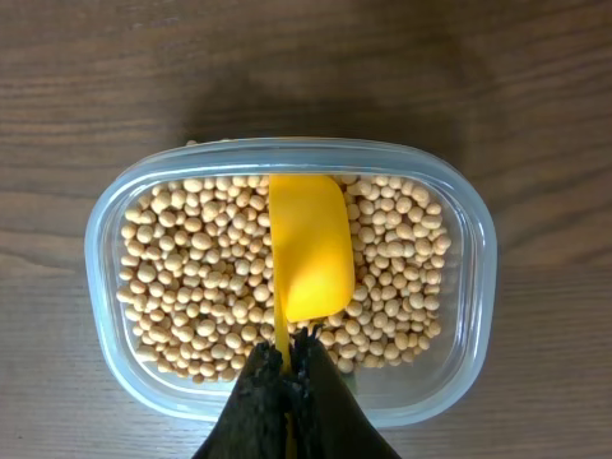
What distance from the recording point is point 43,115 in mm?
215

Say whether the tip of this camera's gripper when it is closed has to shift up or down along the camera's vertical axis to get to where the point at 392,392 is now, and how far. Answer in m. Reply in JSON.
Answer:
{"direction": "down", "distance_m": 0.036}

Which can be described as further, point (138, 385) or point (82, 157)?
point (82, 157)

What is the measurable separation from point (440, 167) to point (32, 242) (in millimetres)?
231

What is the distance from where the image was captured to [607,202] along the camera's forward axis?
223 mm

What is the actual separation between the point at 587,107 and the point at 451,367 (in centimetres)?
14.4

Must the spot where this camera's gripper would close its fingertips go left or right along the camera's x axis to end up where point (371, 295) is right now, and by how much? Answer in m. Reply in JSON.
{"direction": "right", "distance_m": 0.036}

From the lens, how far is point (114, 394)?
26.6 centimetres

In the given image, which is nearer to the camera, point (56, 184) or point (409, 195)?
point (409, 195)

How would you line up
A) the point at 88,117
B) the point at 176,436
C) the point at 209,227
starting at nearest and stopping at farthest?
the point at 209,227 → the point at 88,117 → the point at 176,436

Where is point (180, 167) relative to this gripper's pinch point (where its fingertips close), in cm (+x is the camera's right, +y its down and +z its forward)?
(-4.0, -5.8, 5.7)

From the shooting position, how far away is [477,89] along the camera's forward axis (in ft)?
0.684

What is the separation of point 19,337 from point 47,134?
0.445ft

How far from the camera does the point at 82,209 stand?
0.230m

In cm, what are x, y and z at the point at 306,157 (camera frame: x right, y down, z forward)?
(0.0, -2.6, 15.0)

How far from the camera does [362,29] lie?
0.202m

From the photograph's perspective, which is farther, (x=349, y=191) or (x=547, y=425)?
(x=547, y=425)

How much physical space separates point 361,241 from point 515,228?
0.326 ft

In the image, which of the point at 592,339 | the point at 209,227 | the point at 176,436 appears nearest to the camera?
the point at 209,227

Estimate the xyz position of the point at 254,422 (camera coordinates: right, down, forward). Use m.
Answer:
(-0.008, 0.030, 0.064)

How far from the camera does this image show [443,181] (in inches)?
6.00

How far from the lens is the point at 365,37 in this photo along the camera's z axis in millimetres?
203

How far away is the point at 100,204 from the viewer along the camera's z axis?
15.3cm

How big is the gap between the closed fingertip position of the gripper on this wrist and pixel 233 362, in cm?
9.9

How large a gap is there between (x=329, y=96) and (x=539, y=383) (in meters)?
0.208

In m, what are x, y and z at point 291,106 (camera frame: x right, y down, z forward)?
(-0.008, -0.063, 0.212)

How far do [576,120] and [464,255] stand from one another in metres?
0.107
